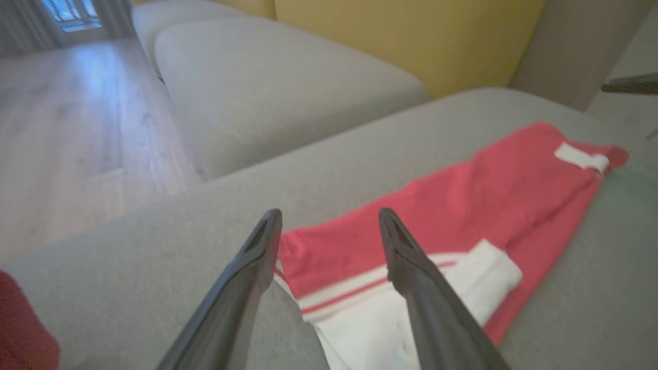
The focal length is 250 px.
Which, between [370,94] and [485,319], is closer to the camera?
[485,319]

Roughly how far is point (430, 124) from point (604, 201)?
9.20 inches

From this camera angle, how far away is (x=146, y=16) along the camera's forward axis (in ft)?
4.44

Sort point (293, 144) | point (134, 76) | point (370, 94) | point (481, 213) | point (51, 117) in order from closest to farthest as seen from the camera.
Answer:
1. point (481, 213)
2. point (293, 144)
3. point (370, 94)
4. point (51, 117)
5. point (134, 76)

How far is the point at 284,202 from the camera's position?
10.47 inches

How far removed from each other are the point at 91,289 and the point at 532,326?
34.3cm

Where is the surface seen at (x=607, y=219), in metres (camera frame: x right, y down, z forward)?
(0.294, 0.025, 0.251)

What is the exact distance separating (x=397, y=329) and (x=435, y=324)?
4.12 inches

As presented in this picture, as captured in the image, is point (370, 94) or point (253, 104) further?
point (370, 94)

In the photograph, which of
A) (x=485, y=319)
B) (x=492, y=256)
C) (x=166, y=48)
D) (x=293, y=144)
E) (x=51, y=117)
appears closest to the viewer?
(x=485, y=319)

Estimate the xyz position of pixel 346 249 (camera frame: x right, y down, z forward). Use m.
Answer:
(0.013, 0.041, 0.192)

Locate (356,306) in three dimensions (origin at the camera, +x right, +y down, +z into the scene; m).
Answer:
(0.018, 0.074, 0.169)

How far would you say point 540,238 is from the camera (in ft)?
0.70

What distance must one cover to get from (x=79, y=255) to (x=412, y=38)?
2.679 feet

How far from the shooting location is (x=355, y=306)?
0.17 metres

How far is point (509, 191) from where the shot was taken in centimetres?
24.6

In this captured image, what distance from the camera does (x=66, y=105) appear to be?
4.228 ft

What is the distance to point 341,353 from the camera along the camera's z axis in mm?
149

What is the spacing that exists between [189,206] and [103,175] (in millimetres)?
897

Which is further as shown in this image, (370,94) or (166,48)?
(166,48)

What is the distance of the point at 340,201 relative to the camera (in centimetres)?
26.3

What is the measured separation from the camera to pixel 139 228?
249 millimetres

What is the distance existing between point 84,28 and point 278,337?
353.9 centimetres
